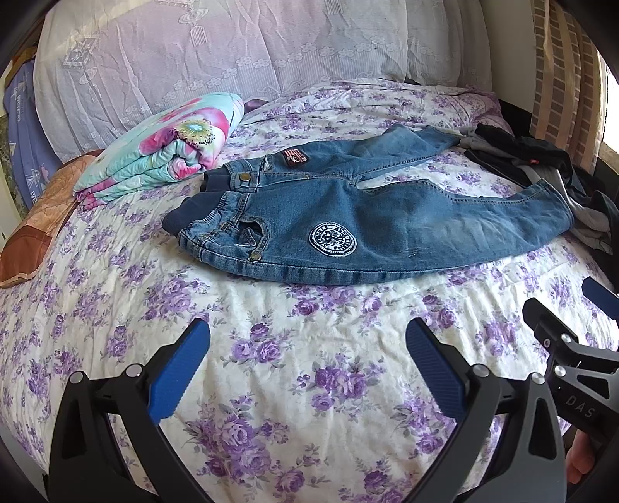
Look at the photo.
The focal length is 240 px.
1. Find the depth of the bed seen at (310, 406). (Unit: cm) Roughly is fine.
15
2. What is the distance between the bed seen at (310, 406) and the jeans seen at (387, 220), measured point to point (cm)? Roughly is fine.
22
3. What's the camera's distance to the jeans seen at (387, 220) (cm)? Roughly is fine.
27
